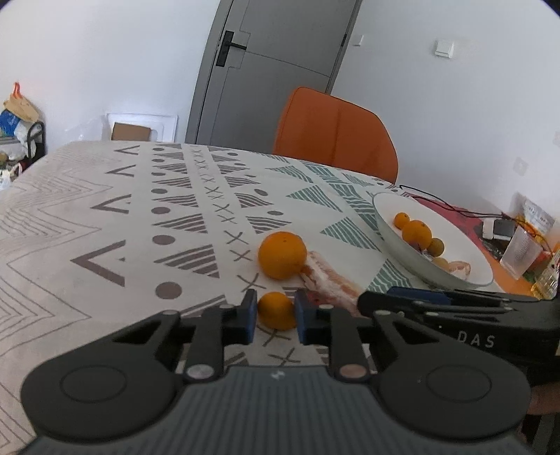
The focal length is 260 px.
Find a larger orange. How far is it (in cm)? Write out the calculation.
Location: (281, 255)
Edge pixels: (277, 280), (286, 231)
Span in pixels = √((286 - 277)² + (280 - 231)²) = 50 px
Actual span ≈ 3.9 cm
Distance from the camera = focal length × actual span / span in pixels = 260 × 3.9 / 50 = 20.3 cm
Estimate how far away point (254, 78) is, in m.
1.39
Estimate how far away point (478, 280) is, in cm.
25.7
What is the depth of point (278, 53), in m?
1.33
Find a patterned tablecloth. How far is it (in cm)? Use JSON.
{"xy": [105, 217], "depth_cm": 19.7}
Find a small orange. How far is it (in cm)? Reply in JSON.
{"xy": [276, 311], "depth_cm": 13.9}
